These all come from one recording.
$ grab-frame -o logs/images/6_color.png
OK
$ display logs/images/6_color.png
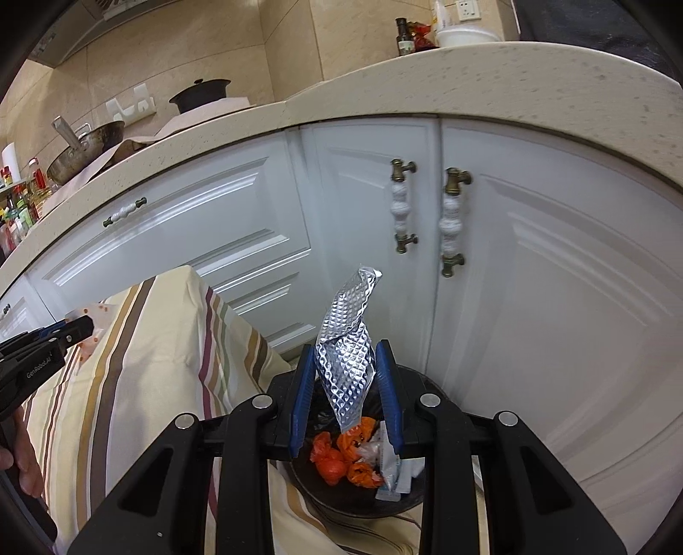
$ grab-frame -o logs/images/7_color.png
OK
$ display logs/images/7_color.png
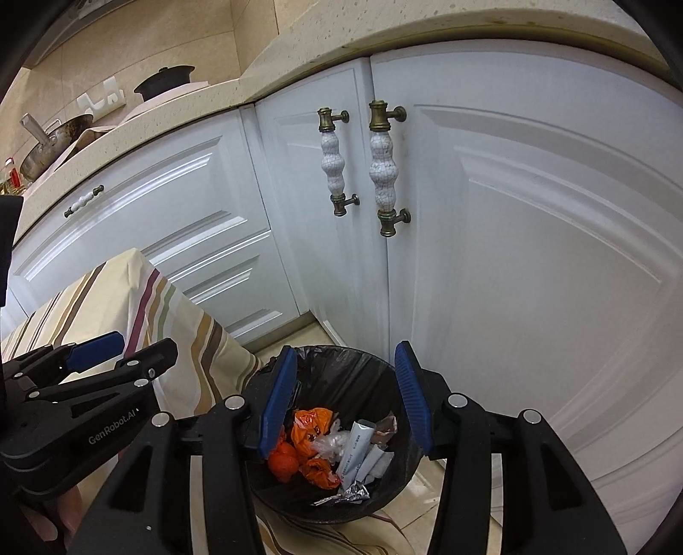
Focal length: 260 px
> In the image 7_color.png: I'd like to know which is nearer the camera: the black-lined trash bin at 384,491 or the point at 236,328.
the black-lined trash bin at 384,491
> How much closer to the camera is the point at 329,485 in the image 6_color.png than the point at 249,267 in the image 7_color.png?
13.0 inches
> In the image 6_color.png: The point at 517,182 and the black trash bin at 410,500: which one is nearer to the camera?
the point at 517,182
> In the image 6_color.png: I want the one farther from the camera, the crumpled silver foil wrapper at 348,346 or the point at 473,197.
the point at 473,197
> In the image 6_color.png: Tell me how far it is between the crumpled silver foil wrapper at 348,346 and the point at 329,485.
14.1 inches
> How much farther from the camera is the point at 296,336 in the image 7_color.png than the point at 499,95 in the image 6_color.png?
30.1 inches
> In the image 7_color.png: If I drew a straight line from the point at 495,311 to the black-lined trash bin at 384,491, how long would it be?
10.6 inches
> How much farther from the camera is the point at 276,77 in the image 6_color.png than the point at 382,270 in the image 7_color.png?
17.7 inches
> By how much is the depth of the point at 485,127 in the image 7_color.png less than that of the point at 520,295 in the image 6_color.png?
3.7 inches
